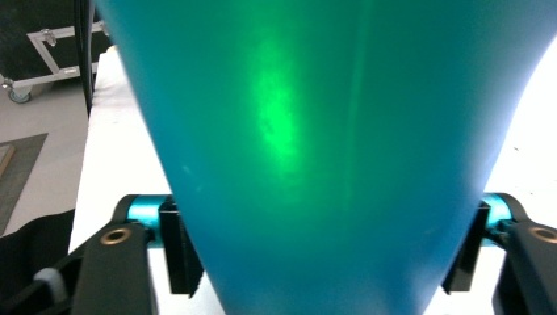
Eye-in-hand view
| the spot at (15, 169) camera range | 119.2 cm. |
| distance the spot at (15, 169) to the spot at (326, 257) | 159.5 cm. |
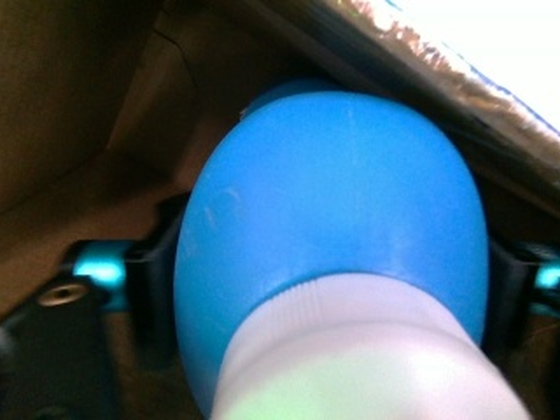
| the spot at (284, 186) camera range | 7.0 cm. |
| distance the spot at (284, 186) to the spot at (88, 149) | 13.7 cm. |
